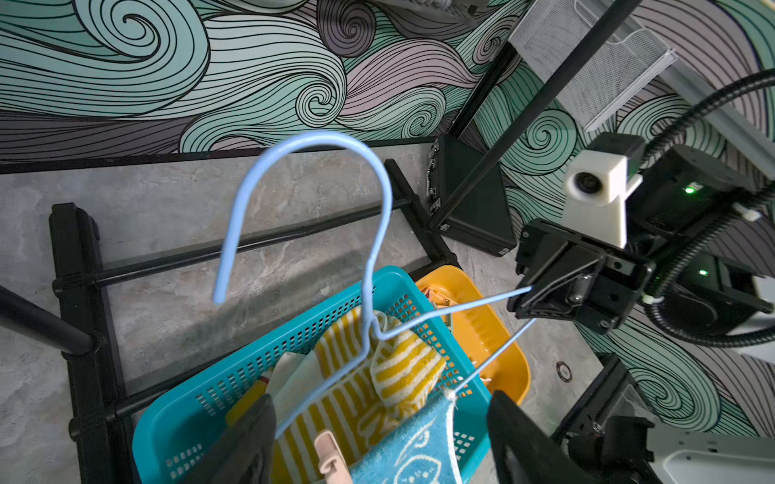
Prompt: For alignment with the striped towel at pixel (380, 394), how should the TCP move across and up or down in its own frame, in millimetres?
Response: Left 2 millimetres, down 179 millimetres

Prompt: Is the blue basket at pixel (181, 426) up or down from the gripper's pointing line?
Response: Down

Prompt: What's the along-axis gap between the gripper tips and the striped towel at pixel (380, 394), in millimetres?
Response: Approximately 134 millimetres

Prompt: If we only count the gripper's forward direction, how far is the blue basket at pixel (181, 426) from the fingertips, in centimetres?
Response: Approximately 11 centimetres

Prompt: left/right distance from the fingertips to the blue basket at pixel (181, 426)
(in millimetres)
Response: Left 210 millimetres

